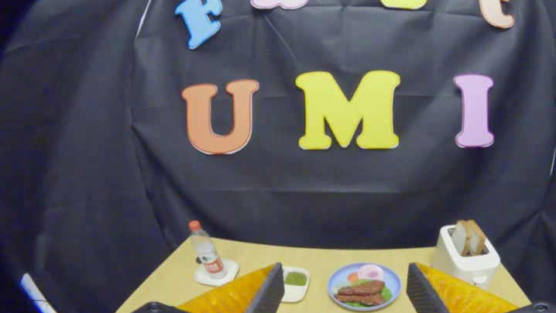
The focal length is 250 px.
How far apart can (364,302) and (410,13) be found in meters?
1.08

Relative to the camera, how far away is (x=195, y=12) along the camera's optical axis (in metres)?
0.89

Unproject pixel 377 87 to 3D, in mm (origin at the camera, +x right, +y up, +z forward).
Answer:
(320, 272, 760)

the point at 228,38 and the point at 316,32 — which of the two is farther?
the point at 228,38

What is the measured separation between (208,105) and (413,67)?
0.76 metres

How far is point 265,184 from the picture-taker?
0.91 metres

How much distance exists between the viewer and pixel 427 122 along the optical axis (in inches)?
28.76

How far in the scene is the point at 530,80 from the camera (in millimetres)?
548

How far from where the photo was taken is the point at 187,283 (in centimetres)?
64.1

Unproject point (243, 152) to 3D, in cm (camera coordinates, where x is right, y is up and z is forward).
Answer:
(-12.8, 1.8, 90.9)

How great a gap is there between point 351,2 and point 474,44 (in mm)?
506

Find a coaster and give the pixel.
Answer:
(231, 273)

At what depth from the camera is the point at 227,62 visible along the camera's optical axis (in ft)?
2.89

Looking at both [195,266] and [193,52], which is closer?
[195,266]

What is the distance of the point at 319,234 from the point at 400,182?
37.6 cm

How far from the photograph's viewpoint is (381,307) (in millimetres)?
456

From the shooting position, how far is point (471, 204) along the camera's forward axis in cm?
72.4
